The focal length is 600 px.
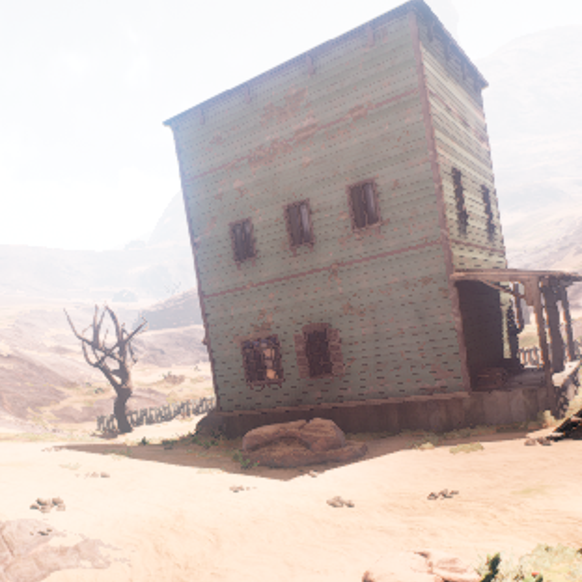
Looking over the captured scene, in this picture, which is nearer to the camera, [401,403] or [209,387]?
[401,403]

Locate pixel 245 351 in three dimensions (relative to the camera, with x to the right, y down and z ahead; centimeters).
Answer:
(-159, 206, 1974)

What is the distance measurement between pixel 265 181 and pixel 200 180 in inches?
98.3

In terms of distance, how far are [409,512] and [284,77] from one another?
1364 cm

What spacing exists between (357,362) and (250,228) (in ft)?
17.8

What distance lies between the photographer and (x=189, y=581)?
7589mm

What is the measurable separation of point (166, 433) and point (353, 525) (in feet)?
53.9

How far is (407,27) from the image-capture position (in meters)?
17.6

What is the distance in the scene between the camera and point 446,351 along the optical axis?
55.6 ft

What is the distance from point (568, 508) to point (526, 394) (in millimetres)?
7044

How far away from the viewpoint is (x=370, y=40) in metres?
17.9

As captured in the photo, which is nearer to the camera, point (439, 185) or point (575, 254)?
point (439, 185)

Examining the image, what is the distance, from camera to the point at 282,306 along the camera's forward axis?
19140 mm

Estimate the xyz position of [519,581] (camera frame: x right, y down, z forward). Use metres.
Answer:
(2.22, 2.91, 6.15)

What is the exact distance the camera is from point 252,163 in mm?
19622

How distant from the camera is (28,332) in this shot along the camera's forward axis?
59704 millimetres

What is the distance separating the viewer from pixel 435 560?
644cm

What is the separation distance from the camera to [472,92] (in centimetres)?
2327

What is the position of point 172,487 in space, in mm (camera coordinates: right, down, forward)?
(-2435, 4063, 11677)

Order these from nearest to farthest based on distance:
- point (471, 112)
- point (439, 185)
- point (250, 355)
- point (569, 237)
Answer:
point (439, 185) < point (250, 355) < point (471, 112) < point (569, 237)

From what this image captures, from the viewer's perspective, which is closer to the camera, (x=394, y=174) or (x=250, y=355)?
(x=394, y=174)

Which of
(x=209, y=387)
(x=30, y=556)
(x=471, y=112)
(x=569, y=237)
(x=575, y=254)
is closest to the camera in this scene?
(x=30, y=556)

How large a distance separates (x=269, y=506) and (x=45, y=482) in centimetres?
487
